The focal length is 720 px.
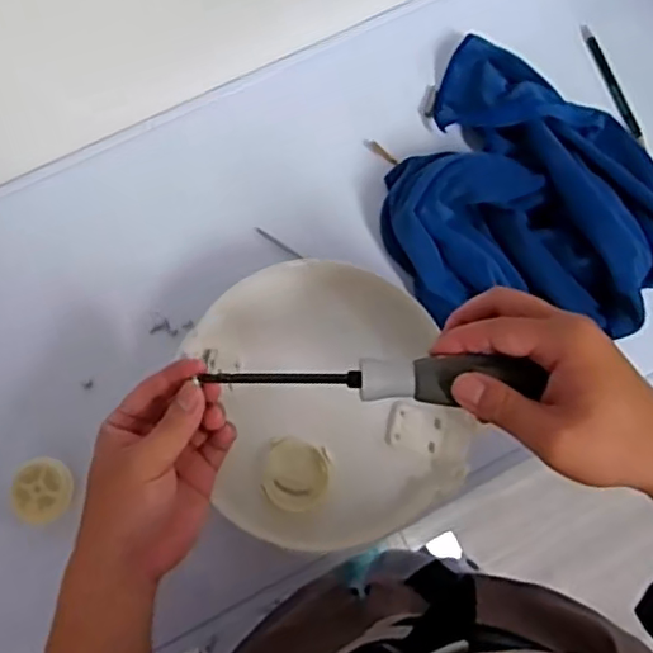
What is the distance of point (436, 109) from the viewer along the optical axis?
644 millimetres

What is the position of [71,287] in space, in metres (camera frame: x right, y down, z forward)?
(-0.208, -0.034, 0.565)

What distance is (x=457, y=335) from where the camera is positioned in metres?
0.44

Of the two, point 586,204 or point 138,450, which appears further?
point 586,204

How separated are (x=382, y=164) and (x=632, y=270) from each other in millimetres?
215

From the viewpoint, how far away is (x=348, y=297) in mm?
547

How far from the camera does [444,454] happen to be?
1.847 feet

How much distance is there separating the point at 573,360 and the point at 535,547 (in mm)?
1382

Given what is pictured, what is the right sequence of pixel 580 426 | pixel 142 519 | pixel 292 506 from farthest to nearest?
pixel 292 506 > pixel 142 519 > pixel 580 426

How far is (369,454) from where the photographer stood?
1.865ft

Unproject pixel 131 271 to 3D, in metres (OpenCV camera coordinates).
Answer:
(-0.163, -0.047, 0.580)

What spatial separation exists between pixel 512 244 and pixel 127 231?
1.051 ft

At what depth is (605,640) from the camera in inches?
23.55

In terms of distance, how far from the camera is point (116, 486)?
0.43 m

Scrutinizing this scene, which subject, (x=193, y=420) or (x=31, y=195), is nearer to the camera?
(x=193, y=420)

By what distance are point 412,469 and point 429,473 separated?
12 millimetres

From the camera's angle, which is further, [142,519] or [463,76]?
[463,76]

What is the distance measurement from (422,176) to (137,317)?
0.851ft

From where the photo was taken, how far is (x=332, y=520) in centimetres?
55.6

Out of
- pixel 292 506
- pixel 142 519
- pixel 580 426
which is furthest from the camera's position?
pixel 292 506

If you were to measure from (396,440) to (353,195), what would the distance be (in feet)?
0.70

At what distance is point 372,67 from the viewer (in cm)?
65.7

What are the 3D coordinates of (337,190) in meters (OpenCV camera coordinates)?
(0.008, -0.122, 0.625)
